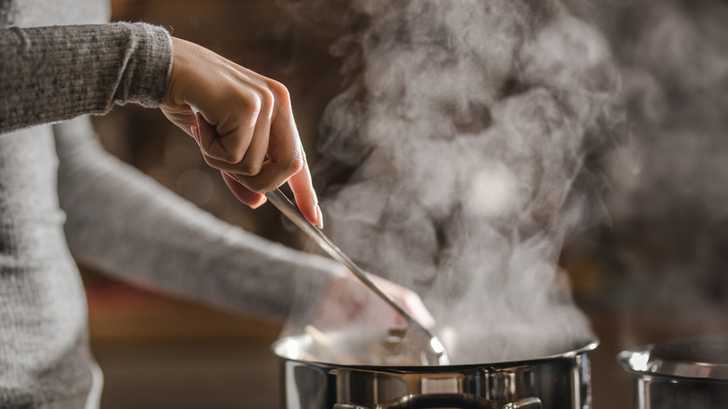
Quick check: how far is the spot at pixel column 256, row 287 from the sweater cuff at column 146, row 65, in cm? Leave out the unit.
50.6

What's the range from the camera to the pot rim at column 290, row 343, in cm? Leave out the unit.
85.0

Estimate the camera's range to the sweater cuff at column 146, row 65. [cm] Leave out the unit.
73.0

So how far away from us is the spot at pixel column 530, row 336 in this picture, in cm? Leave out the unit.
86.9

The spot at pixel column 403, row 349 or the spot at pixel column 74, row 188: which one is nearer the camera?
spot at pixel column 403, row 349

How far away does the spot at pixel column 256, row 287 sit from the point where this was shot, in cm? Leave out the unit.
119.5

